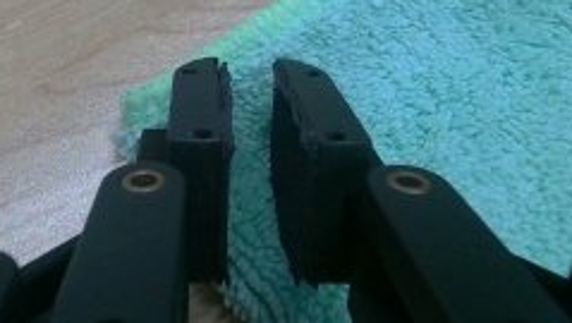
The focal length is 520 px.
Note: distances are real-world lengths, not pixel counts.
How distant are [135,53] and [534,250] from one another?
0.090 metres

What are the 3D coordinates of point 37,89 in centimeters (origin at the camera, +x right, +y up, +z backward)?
(-5.4, 1.5, -10.6)

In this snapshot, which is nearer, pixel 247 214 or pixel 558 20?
pixel 247 214

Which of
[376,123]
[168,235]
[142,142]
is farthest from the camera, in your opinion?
[376,123]

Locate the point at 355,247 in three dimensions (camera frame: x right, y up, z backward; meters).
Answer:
(0.010, -0.012, -0.079)

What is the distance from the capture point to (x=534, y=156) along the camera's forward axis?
0.111m

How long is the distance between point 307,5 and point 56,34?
2.24 inches

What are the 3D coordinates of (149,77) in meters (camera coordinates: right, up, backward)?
(-0.031, 0.019, -0.113)

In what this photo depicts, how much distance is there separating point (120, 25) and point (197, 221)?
61mm

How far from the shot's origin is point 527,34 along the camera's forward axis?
0.385 ft

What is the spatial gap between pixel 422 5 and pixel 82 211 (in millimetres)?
83

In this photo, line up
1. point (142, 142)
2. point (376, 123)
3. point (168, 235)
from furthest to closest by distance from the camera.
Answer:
point (376, 123), point (142, 142), point (168, 235)

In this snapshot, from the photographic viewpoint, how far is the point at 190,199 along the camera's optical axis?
0.252 ft

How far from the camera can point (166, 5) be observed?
0.392 feet

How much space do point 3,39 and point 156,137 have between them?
53 mm

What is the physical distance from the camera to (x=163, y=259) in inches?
2.32

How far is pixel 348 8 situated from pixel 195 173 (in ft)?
0.175

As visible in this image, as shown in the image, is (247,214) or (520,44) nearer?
(247,214)

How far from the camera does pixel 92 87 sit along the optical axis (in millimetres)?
110

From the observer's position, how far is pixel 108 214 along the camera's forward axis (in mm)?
64

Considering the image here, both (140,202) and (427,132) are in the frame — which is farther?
(427,132)

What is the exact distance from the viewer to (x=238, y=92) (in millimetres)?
101

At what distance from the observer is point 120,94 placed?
0.363 feet
